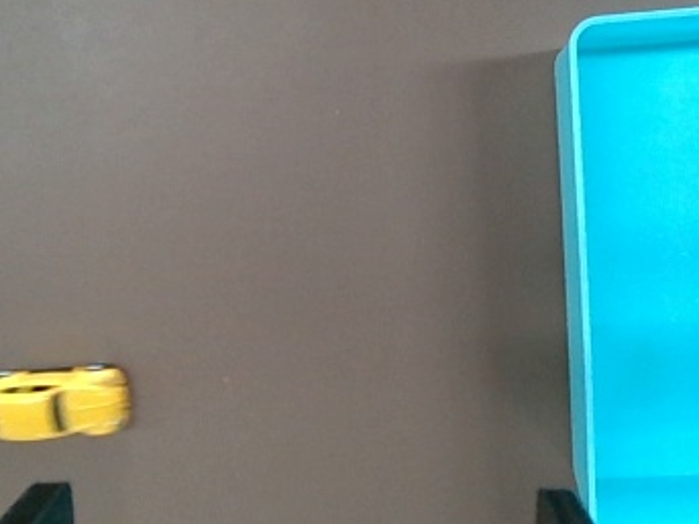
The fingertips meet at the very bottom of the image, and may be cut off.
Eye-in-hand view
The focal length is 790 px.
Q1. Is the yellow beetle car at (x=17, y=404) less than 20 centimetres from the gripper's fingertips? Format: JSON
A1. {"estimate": false}

